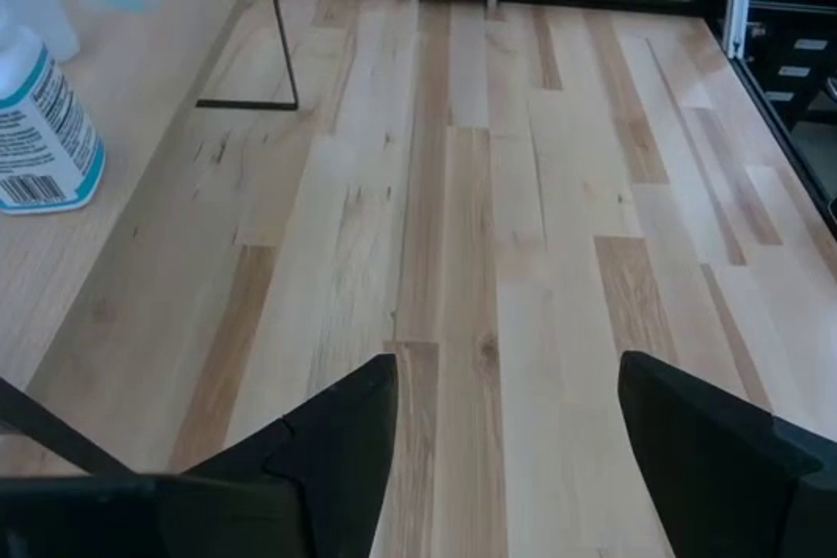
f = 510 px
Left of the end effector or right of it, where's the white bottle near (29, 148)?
Left
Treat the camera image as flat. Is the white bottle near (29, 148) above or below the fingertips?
Above
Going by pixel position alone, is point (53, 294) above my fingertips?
Yes
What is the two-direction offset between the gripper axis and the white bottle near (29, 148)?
181 mm to the left / 39 mm up
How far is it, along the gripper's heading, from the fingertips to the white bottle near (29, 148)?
Approximately 108 mm
